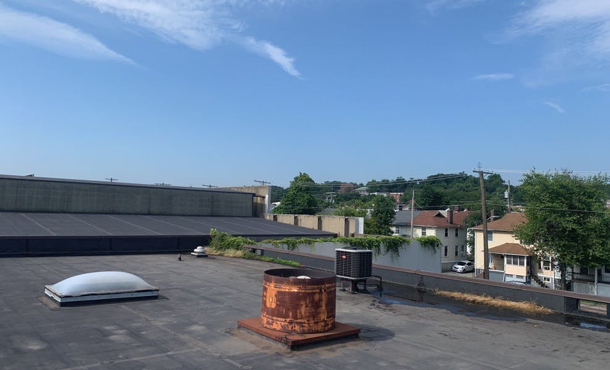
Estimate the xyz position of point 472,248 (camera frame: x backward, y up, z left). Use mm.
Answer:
(-66125, -9665, -25601)

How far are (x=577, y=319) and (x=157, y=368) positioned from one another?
9.55m

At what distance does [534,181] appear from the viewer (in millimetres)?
41531

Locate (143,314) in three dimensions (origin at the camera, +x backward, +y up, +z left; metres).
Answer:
(-9.43, -2.83, 3.52)

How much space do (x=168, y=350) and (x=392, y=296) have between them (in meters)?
7.84

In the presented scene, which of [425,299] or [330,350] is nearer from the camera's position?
[330,350]

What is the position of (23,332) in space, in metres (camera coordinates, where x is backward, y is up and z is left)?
(-7.75, -2.64, 5.04)

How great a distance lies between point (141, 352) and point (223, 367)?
4.94 ft

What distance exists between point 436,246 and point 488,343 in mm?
30016

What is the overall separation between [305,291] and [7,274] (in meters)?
12.6

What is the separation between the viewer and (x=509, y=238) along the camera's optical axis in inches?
1993

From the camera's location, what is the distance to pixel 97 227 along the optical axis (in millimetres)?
25750

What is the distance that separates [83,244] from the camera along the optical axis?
23.0m

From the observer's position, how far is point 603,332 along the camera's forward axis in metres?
9.12

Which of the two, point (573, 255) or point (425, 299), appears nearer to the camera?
point (425, 299)

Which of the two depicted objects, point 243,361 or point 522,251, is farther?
point 522,251

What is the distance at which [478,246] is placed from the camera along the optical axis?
178 feet

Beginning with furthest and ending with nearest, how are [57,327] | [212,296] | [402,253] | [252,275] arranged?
[402,253], [252,275], [212,296], [57,327]

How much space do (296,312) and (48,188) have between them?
2873 centimetres

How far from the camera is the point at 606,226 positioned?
37.8 m

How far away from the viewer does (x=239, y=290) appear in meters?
13.1

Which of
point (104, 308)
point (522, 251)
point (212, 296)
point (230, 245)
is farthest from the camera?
point (522, 251)

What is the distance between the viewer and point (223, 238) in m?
25.9
